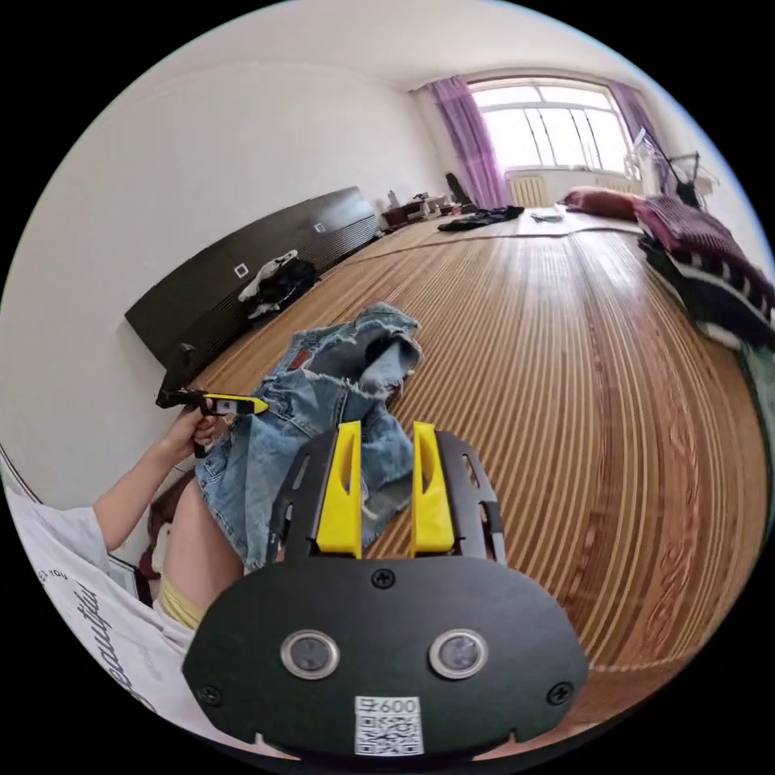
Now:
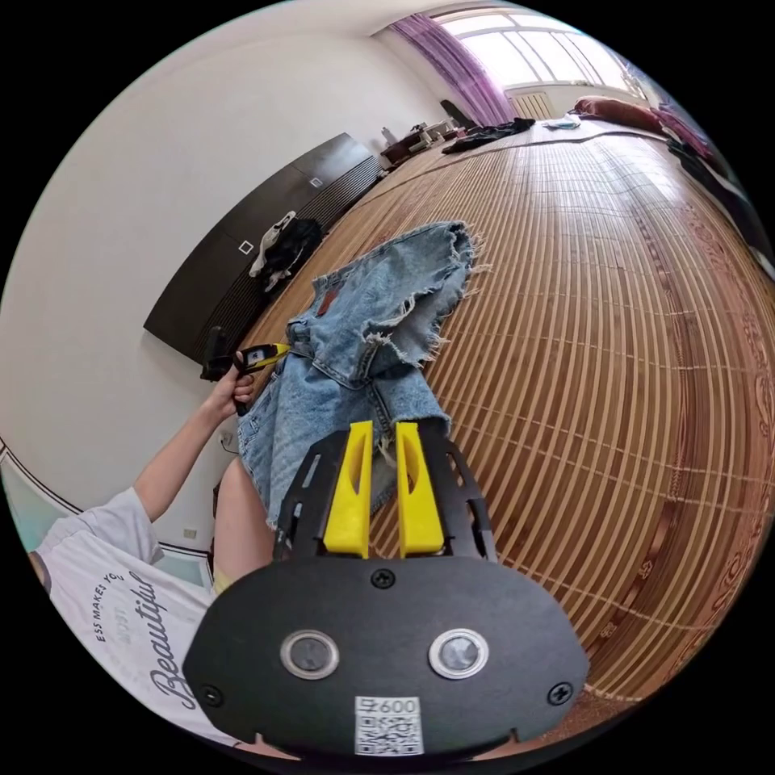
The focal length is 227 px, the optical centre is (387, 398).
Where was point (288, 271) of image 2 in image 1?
[277, 306]
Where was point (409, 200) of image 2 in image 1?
[402, 271]
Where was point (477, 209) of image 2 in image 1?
[460, 294]
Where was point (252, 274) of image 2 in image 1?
[241, 298]
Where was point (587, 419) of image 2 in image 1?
[526, 460]
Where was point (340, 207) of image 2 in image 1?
[336, 256]
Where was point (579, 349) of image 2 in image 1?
[524, 410]
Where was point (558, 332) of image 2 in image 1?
[510, 397]
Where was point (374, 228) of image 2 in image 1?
[363, 292]
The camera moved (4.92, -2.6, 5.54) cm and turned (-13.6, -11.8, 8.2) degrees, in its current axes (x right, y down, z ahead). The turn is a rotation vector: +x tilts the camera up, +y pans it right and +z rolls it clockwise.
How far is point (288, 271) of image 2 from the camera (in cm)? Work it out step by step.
Match in image 1: (277, 306)
Lens distortion: too large to triangulate
Depth ≈ 98.9 cm
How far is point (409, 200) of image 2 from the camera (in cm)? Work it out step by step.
Match in image 1: (402, 271)
Lens distortion: too large to triangulate
Depth ≈ 58.9 cm
